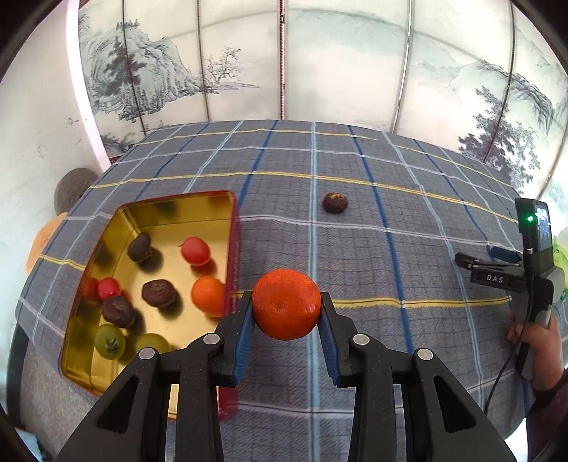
**Question:** Of the dark brown fruit and the orange mandarin, which has the smaller depth?
**Answer:** the orange mandarin

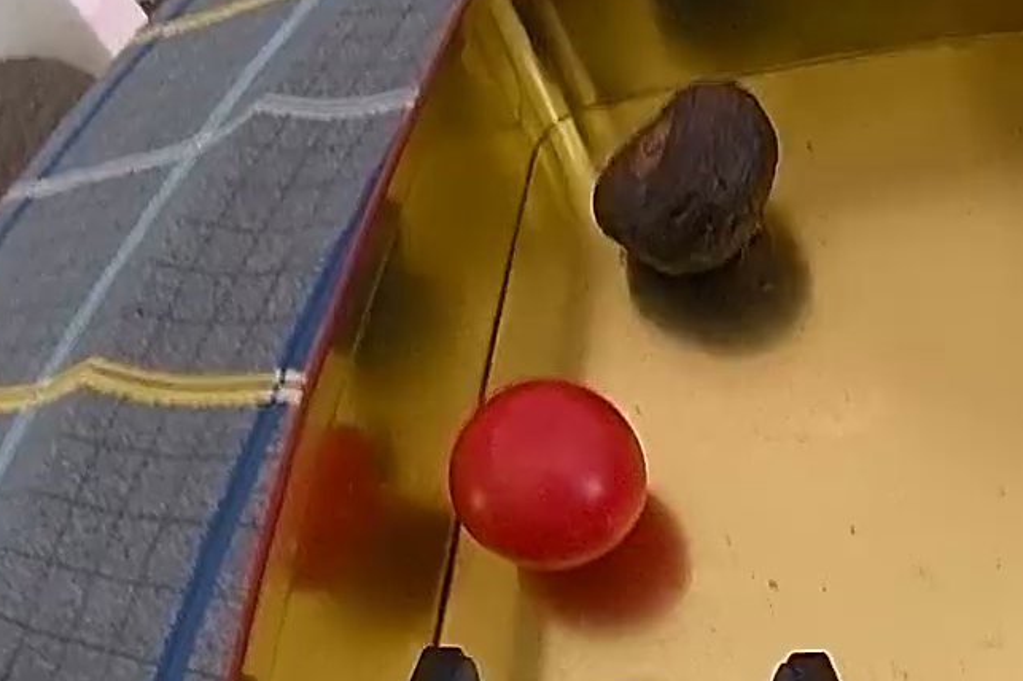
**Question:** Of the red fruit seen at [548, 471] and the brown fruit seen at [688, 177], which has the smaller depth?
**Answer:** the red fruit

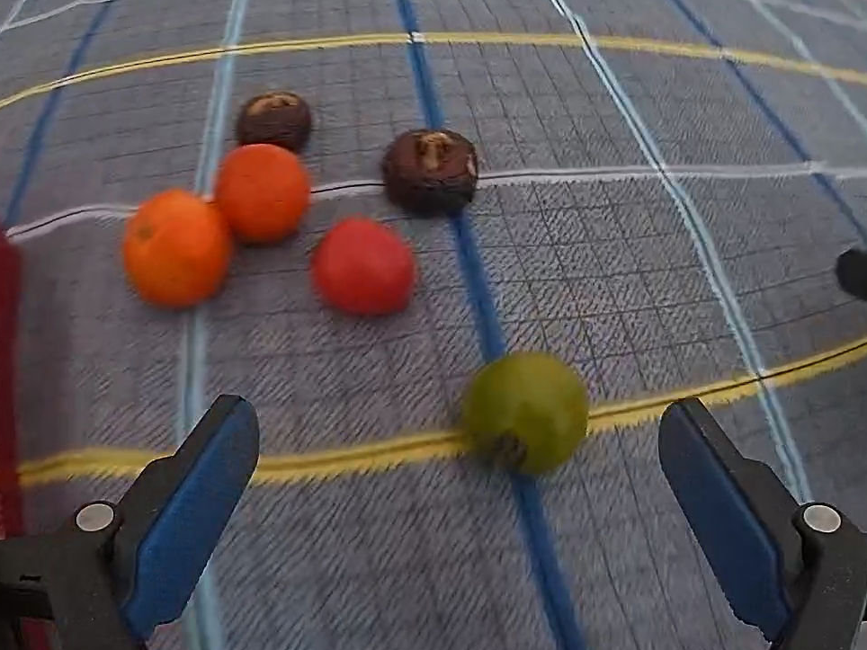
**Question:** Of the grey plaid cloth and the green fruit seen at [525, 422], which has the smaller depth?
**Answer:** the green fruit

